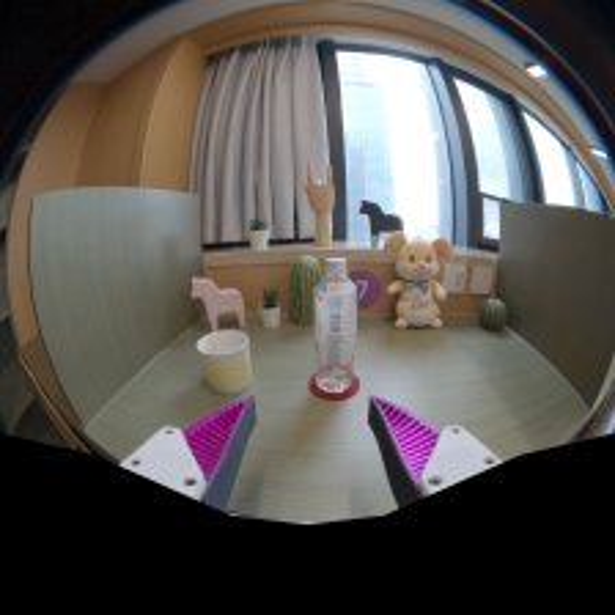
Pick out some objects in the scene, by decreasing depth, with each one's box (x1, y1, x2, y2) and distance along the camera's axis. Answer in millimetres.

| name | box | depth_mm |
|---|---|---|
| wooden hand model | [305, 162, 335, 247] | 704 |
| purple round sign | [349, 269, 382, 310] | 691 |
| small potted plant | [250, 217, 269, 250] | 687 |
| black horse figurine | [360, 200, 404, 247] | 686 |
| small potted plant | [261, 288, 280, 327] | 640 |
| green cactus | [291, 255, 321, 324] | 612 |
| pink horse figurine | [192, 277, 244, 329] | 608 |
| mouse plush toy | [384, 231, 453, 329] | 591 |
| round green cactus | [478, 299, 508, 332] | 538 |
| white yellow cup | [198, 329, 253, 393] | 439 |
| clear plastic bottle | [313, 258, 357, 393] | 323 |

